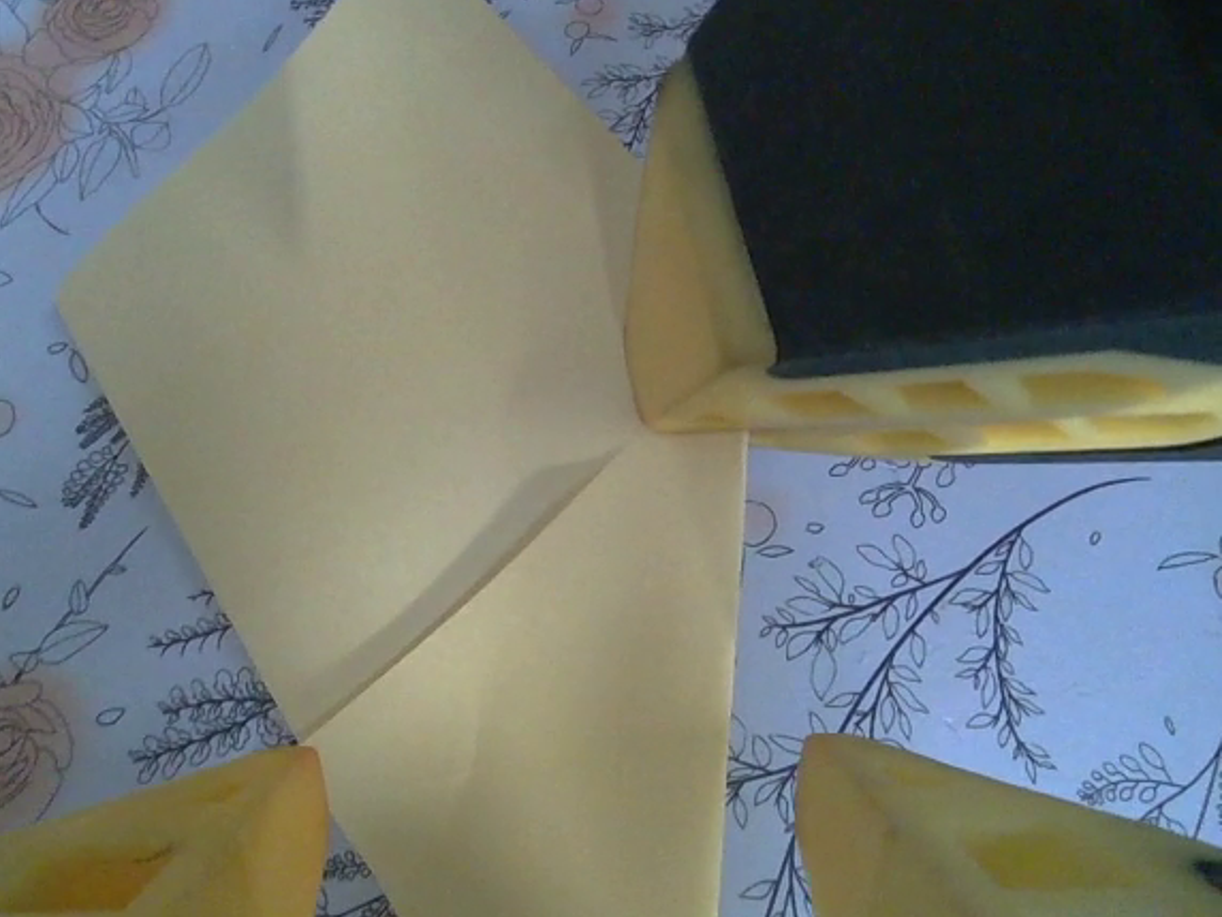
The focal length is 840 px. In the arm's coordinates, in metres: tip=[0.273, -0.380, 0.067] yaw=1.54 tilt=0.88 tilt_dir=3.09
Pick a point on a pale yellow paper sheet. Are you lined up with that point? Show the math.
Pale yellow paper sheet: at (436, 520)
Going straight down, the gripper lands at: (556, 801)
Offset right in the image ≈ -0.019 m
Offset up in the image ≈ 0.043 m
Image right, in the arm's axes = (cos(yaw), sin(yaw)) = (cos(1.54), sin(1.54)) = (0.031, 1.000)
Image up, in the arm's axes = (-sin(yaw), cos(yaw)) = (-1.000, 0.031)
Move = offset right × image right + offset up × image up = -0.019 × (0.031, 1.000) + 0.043 × (-1.000, 0.031) = (-0.044, -0.018) m
Goal = tip + move = (0.273, -0.380) + (-0.044, -0.018) = (0.229, -0.398) m
Length of the move = √((-0.044)² + (-0.018)²) = 0.048 m
Lined up (within 0.02 m)? 0.048 ≥ 0.02, so no
